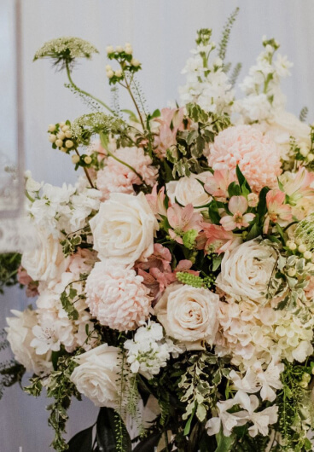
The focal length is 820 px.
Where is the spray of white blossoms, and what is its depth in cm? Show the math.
Pixel: (150, 350)
Opposite edges: (134, 373), (162, 328)
Size in pixels = sqrt((162 - 134)^2 + (373 - 328)^2) = 53 px
Physical size: about 6.5 cm
Depth = focal length * physical size / size in pixels = 820 * 6.5 / 53 = 100.6 cm
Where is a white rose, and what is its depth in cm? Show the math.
Pixel: (124, 228)
Opposite edges: (118, 262), (131, 194)
Size in pixels = sqrt((131 - 118)^2 + (262 - 194)^2) = 69 px
Physical size: about 8.8 cm
Depth = focal length * physical size / size in pixels = 820 * 8.8 / 69 = 104.6 cm
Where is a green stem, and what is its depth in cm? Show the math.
Pixel: (134, 102)
Opposite edges: (125, 77), (144, 130)
Size in pixels = sqrt((144 - 125)^2 + (130 - 77)^2) = 56 px
Physical size: about 7.9 cm
Depth = focal length * physical size / size in pixels = 820 * 7.9 / 56 = 115.7 cm
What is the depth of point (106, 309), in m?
1.019
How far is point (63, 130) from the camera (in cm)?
112.7
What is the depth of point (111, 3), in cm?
141.0
